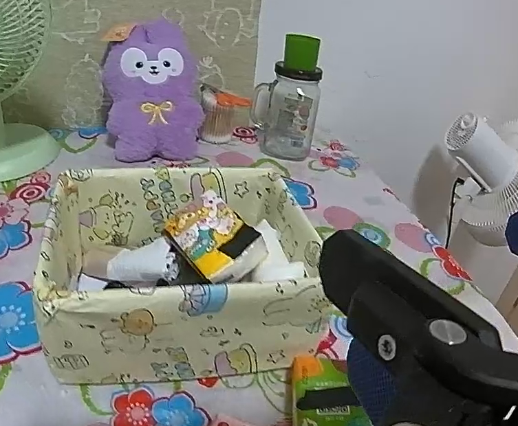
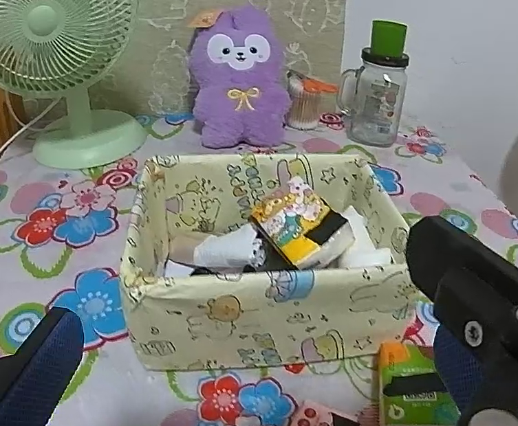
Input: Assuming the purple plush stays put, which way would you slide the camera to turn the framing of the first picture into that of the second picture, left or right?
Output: Left.
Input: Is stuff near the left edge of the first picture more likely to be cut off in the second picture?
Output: No.
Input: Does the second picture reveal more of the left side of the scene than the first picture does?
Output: Yes.
